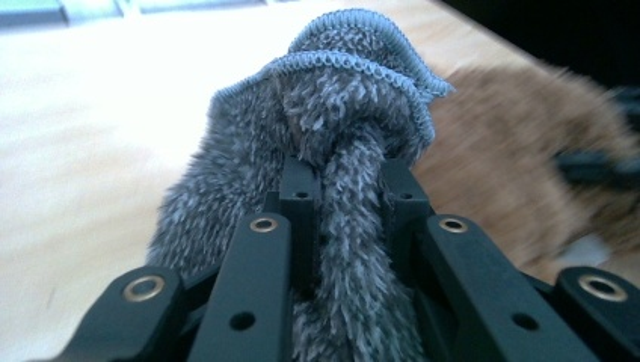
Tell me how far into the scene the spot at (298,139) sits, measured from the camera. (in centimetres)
10.1

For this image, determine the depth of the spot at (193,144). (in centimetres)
26.6

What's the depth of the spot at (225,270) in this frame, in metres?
0.061

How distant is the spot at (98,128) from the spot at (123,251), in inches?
4.6

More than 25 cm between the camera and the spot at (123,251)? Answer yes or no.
No.

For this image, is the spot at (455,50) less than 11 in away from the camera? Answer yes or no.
No.

